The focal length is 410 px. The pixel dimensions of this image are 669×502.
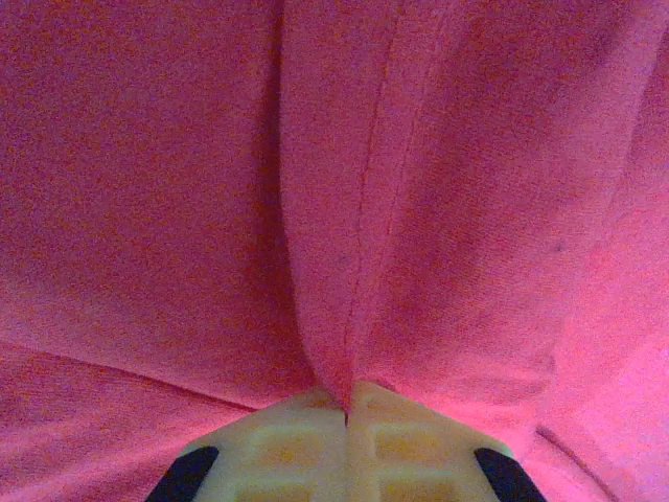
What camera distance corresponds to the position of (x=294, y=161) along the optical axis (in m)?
0.07

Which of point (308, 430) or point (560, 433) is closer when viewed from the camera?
point (308, 430)

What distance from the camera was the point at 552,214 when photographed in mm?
94

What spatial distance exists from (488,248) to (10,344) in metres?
0.10

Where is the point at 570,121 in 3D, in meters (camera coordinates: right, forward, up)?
(0.047, 0.083, 0.026)

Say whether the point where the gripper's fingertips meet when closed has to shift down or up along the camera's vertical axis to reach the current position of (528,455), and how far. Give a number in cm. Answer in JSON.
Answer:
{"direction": "down", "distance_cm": 5.4}

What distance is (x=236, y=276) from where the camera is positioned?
0.281 ft

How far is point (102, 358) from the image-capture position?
89 millimetres

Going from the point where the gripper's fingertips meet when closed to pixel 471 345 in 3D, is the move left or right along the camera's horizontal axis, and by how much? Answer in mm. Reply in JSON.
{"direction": "right", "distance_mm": 34}

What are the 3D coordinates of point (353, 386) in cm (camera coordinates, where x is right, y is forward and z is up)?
(0.3, 8.6, -2.8)

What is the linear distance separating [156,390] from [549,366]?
0.394 ft

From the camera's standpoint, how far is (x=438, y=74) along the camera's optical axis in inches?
2.87

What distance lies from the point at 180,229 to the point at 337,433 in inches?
1.81

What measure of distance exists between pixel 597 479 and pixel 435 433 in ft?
0.75

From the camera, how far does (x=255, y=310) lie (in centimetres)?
9.2

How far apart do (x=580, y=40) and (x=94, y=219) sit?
0.305 ft

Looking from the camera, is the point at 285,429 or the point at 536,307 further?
the point at 536,307

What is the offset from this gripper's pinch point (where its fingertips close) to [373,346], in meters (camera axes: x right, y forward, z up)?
(0.008, 0.014, 0.010)

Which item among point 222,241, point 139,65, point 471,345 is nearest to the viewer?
point 139,65

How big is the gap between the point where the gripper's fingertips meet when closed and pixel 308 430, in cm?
2.4

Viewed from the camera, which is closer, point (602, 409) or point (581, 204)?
point (581, 204)

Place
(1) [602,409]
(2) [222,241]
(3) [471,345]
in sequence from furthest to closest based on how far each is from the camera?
(1) [602,409] > (3) [471,345] > (2) [222,241]

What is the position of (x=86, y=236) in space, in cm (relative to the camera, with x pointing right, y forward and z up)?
(-4.5, 7.2, 0.3)

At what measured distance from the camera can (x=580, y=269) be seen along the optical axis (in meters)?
0.11

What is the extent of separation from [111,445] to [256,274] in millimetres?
65

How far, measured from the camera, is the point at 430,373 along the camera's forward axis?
112 millimetres

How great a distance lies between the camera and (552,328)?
121 mm
